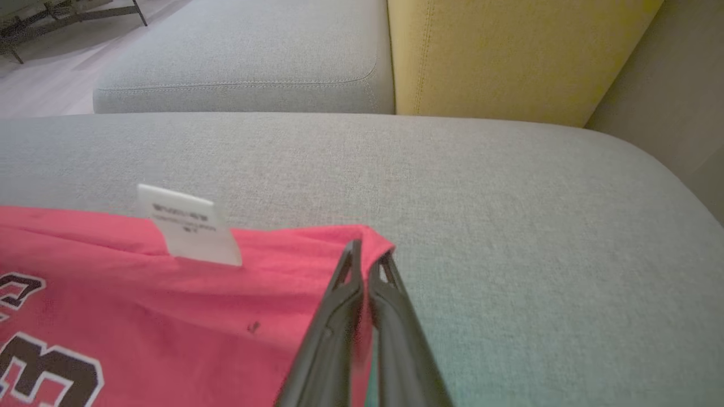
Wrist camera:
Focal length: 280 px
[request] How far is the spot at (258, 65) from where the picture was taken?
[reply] 18 in
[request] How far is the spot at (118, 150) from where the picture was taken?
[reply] 11 in
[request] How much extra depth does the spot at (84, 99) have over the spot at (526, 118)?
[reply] 28 in
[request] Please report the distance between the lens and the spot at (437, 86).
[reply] 16 in
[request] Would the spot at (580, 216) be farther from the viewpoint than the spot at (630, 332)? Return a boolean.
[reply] true
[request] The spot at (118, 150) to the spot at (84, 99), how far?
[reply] 53 in
